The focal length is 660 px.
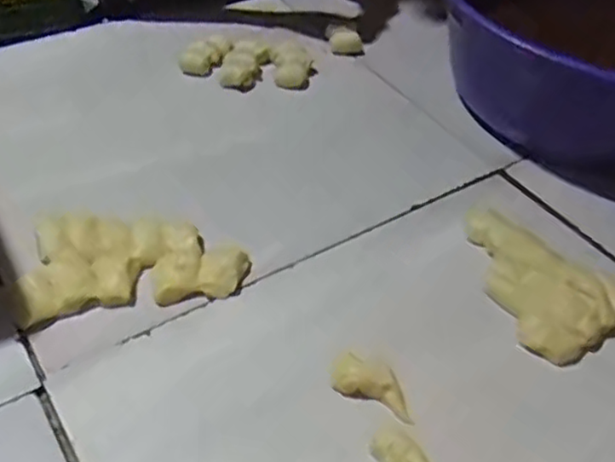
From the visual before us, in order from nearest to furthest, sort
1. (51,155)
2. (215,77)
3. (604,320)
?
(604,320)
(51,155)
(215,77)

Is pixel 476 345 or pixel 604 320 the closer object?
pixel 604 320

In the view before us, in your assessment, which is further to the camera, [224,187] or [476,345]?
[224,187]

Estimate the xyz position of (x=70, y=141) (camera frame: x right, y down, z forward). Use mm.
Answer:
(-261, -98, 723)

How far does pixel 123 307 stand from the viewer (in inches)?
21.75

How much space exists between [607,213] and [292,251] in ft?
1.14

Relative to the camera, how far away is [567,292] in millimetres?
562

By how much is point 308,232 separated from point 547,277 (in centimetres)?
25.9

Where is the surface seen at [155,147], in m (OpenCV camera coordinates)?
(-0.173, -0.094, 0.745)

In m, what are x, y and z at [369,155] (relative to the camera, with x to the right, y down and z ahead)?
(0.072, -0.087, 0.760)

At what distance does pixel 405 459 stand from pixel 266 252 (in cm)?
31.6

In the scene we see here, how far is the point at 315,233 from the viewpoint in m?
0.72

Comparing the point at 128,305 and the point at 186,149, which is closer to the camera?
the point at 128,305

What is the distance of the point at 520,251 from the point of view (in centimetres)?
59.9

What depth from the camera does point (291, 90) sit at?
2.597 ft

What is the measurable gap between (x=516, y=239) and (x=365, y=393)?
222 millimetres

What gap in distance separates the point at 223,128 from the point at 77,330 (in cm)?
31.9

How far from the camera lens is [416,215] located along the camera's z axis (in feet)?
2.11

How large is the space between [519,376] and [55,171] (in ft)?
1.70

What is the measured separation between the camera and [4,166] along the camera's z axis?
0.69 m

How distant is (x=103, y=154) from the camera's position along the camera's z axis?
28.76 inches

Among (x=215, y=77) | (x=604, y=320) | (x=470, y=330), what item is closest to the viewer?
(x=604, y=320)

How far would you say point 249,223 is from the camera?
2.380ft
